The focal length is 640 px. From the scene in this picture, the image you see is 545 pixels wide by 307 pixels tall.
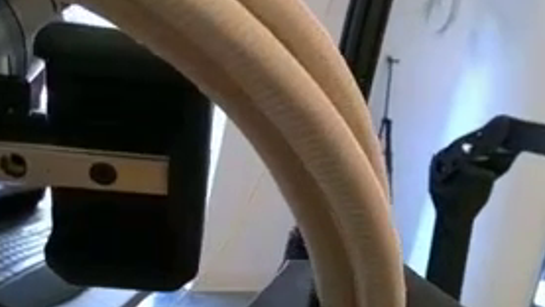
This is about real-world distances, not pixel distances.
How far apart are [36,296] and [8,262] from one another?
0.351ft

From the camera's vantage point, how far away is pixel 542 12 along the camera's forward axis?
128.49 inches

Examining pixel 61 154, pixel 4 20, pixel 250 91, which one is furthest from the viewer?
pixel 4 20

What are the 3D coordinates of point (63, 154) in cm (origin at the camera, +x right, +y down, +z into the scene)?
(-4.7, 0.0, 14.6)

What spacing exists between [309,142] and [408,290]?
0.095ft

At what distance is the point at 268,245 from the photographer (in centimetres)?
368.9

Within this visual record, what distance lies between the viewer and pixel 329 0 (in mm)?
3385

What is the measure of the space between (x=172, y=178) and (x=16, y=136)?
37 mm

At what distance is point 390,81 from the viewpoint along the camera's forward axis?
3.38 meters

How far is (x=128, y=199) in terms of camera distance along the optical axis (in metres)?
0.16

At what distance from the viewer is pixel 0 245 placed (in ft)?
3.41

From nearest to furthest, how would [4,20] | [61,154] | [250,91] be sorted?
[250,91], [61,154], [4,20]

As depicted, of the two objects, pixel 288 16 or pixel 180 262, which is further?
pixel 180 262

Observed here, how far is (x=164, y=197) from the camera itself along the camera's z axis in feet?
0.50

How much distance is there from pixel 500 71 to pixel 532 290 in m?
1.20

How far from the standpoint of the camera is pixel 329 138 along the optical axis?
0.252 ft

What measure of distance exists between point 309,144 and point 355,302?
23mm

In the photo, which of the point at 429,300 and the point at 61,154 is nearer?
the point at 429,300

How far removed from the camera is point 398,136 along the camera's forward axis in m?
3.49

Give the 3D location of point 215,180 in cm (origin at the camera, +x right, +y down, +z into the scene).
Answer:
(-32.1, 15.3, 361.3)

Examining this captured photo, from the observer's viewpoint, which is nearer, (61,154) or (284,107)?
(284,107)

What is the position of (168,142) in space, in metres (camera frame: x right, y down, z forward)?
(-0.024, -0.002, 0.147)

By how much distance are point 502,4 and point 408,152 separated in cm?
90.3
